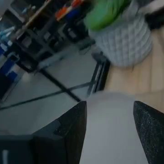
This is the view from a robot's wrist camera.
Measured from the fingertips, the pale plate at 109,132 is 5.6 inches away.
